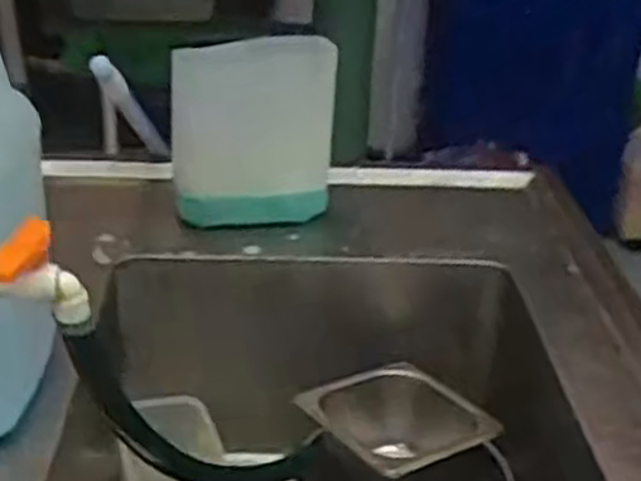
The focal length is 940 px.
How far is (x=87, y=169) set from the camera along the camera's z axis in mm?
1250

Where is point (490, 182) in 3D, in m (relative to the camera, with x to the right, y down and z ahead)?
(0.226, -0.077, 1.258)

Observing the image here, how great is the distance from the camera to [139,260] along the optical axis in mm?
1064

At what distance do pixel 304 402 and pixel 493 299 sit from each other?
26.9cm

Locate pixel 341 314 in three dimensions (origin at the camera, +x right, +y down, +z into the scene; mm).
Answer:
(24, 87, 1096)

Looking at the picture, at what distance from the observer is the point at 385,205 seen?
119.3 centimetres

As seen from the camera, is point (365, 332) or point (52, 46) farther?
point (52, 46)

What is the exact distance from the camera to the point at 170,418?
99.5 cm

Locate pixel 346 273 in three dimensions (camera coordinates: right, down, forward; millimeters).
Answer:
(29, 37, 1062)

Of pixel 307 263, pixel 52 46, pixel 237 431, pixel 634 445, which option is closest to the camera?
pixel 634 445

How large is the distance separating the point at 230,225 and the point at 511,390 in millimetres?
422

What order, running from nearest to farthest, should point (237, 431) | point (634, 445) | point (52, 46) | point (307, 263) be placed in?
point (634, 445) < point (307, 263) < point (237, 431) < point (52, 46)

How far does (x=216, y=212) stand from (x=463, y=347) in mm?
351

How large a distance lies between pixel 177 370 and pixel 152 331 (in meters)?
0.072

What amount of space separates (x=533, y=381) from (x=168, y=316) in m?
0.484

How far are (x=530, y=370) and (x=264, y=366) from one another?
34.8cm

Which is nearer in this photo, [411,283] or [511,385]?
[411,283]

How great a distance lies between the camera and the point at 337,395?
3.405 feet

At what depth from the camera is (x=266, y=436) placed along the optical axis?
1.193m

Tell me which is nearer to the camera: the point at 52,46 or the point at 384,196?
the point at 384,196

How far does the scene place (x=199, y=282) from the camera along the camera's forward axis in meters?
1.063

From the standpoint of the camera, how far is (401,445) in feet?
3.556

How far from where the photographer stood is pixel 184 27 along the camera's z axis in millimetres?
2364
